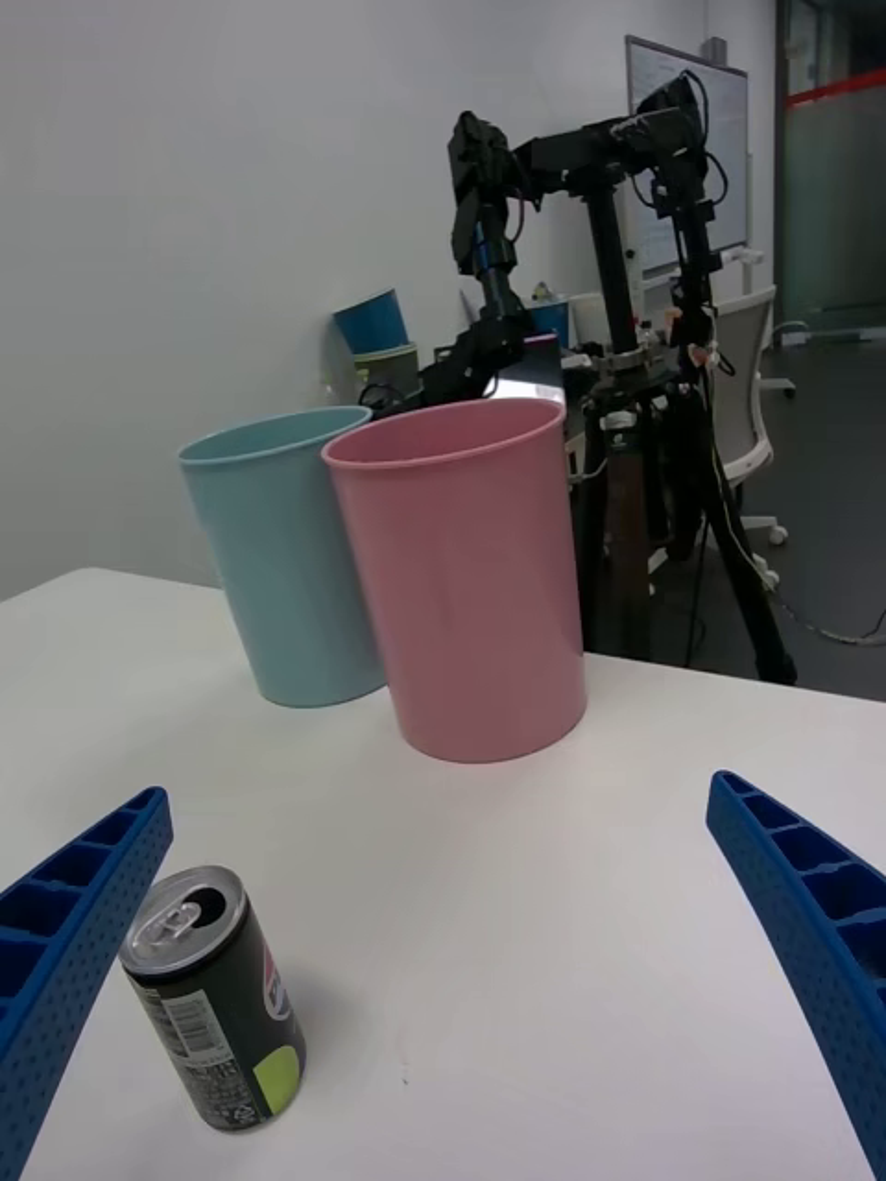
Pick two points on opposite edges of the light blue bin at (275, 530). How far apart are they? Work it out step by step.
Real span ≈ 26.3 cm
Opposite edges: (271, 417), (322, 703)
Span in the image = √((322 - 271)² + (703 - 417)²) = 291 px
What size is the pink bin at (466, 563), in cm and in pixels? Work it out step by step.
Real span ≈ 26.4 cm
Opposite edges: (440, 408), (470, 761)
Span in the image = √((470 - 440)² + (761 - 408)²) = 354 px
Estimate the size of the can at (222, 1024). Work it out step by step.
Real span ≈ 11.2 cm
Opposite edges: (164, 878), (261, 1122)
Span in the image = √((261 - 164)² + (1122 - 878)²) = 263 px
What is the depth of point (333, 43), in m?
2.017
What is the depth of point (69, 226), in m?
1.512
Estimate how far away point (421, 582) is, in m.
0.453
